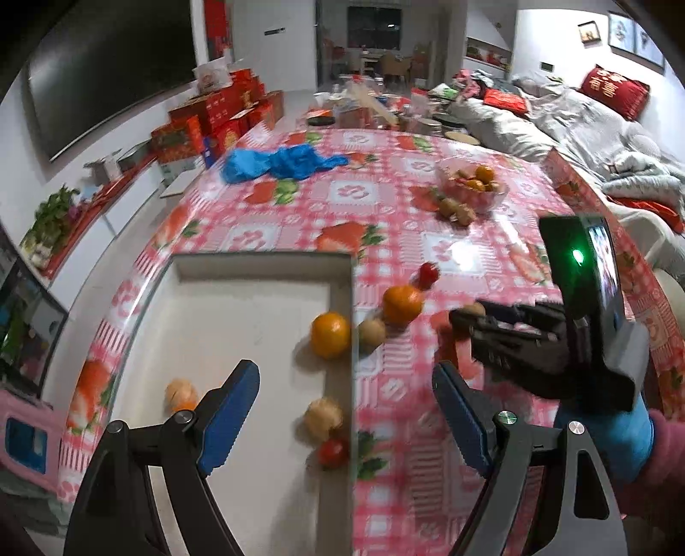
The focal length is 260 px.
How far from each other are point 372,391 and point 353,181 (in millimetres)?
331

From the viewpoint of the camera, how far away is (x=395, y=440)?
0.180 meters

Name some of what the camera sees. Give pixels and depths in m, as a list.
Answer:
- tray [343,274]: 0.264 m
- tomato [333,452]: 0.156 m
- peeled fruit [323,417]: 0.167 m

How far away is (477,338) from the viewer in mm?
168

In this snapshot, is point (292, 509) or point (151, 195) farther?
point (151, 195)

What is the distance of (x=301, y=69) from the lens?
3.115m

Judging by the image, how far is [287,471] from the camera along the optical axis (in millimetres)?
161

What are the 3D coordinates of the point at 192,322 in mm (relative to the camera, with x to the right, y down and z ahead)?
(-156, 31, 237)

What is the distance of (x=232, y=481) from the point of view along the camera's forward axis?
151 mm

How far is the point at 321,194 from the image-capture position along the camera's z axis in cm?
37.9

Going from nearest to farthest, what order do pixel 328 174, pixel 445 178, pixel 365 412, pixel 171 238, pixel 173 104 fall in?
pixel 365 412 < pixel 171 238 < pixel 445 178 < pixel 328 174 < pixel 173 104

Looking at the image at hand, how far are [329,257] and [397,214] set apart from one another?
0.148 m

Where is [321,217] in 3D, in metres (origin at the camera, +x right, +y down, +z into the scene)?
(-0.032, -0.101, 0.345)

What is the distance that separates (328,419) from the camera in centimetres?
16.6

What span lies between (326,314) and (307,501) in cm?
15.0

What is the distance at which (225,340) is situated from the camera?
0.747 ft

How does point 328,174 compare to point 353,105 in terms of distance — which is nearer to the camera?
point 328,174

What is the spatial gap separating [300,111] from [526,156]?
8.375ft
